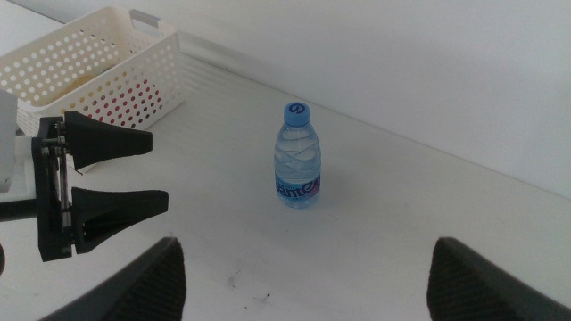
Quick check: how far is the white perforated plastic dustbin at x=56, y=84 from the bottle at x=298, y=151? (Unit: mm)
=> 480 mm
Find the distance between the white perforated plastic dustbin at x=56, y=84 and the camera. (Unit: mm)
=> 711 mm
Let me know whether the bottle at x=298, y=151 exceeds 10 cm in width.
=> no
